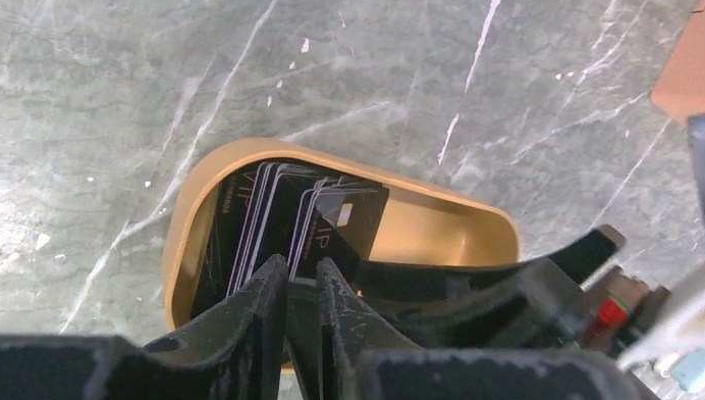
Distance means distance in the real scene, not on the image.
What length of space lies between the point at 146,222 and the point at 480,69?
199mm

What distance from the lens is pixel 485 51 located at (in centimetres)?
25.7

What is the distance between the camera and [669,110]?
1.142 ft

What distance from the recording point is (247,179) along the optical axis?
17.3cm

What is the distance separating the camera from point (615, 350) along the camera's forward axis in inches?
4.49

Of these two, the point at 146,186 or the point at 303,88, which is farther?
the point at 303,88

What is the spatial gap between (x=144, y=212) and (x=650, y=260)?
1.411ft

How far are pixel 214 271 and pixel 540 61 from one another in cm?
22.9

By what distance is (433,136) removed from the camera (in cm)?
25.7

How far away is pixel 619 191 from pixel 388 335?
1.136 ft

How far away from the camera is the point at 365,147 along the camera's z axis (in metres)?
0.239

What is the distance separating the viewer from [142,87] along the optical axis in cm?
17.9

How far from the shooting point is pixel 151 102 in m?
0.182

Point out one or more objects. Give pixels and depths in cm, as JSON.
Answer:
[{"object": "card", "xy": [348, 217], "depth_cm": 20.9}]

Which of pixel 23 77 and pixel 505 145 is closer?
pixel 23 77

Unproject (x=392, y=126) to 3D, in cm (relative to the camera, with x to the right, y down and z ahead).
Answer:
(2.1, -4.0, 24.3)

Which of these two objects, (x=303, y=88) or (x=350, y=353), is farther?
(x=303, y=88)

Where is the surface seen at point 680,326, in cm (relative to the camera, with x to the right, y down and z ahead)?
(8.4, 3.3, 11.8)
